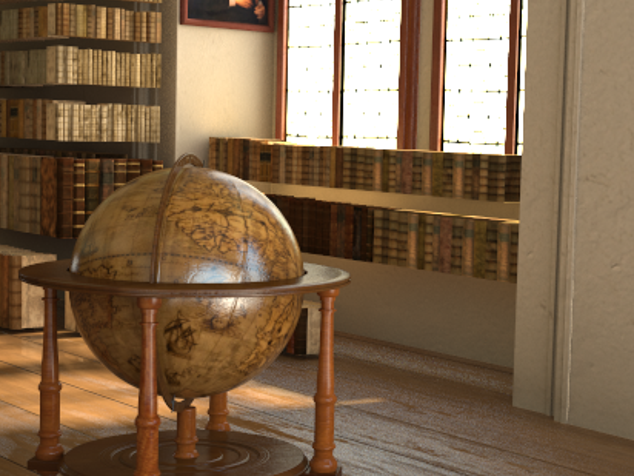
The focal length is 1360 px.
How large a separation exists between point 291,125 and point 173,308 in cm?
617

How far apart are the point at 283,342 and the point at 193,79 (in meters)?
5.78

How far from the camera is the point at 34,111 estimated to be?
416 inches

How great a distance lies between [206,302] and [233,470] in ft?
2.32

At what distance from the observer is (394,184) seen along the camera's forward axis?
9048 millimetres

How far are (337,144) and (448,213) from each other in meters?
1.30

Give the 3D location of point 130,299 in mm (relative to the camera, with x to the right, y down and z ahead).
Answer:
(-673, 224, 5052)

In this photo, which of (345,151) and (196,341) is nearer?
(196,341)

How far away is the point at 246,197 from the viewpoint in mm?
5264

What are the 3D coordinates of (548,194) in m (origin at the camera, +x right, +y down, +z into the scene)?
(1.29, -0.24, 7.53)

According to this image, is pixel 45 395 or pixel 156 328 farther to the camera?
pixel 45 395

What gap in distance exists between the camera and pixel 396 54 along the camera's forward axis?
998 centimetres

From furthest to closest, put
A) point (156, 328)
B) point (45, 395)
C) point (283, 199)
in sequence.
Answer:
point (283, 199), point (45, 395), point (156, 328)

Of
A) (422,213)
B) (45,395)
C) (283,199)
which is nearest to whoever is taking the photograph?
(45,395)

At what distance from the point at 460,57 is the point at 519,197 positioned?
1385 millimetres

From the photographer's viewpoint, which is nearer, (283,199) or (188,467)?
(188,467)

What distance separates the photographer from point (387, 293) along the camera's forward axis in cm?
1017

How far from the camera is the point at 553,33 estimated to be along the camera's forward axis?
24.5 ft

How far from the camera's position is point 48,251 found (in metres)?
12.4

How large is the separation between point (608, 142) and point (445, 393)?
6.45ft

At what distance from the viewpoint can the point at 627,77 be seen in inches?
273

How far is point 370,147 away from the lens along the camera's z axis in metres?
10.3

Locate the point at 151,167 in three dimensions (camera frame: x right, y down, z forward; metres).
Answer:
(-1.25, -0.54, 10.62)
